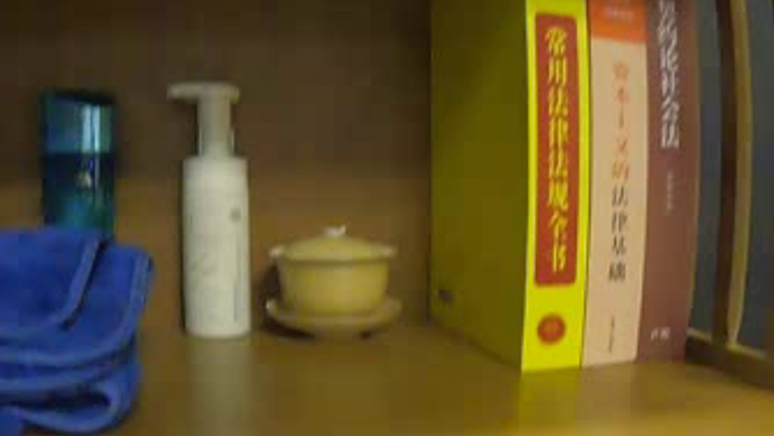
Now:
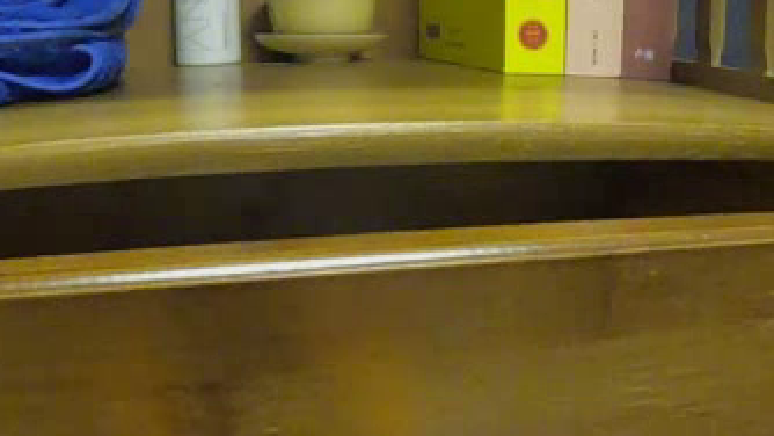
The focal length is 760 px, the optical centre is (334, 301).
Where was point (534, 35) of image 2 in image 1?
[552, 330]
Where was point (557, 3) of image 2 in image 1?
[577, 293]
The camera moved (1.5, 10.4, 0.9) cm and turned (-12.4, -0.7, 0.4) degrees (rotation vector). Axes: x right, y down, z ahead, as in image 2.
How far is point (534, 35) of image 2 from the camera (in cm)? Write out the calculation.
In image 1: (552, 330)
Lens distortion: too large to triangulate
Estimated depth ≈ 42.7 cm
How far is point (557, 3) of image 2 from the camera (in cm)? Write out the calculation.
In image 1: (577, 293)
Lens distortion: too large to triangulate
Estimated depth ≈ 42.2 cm
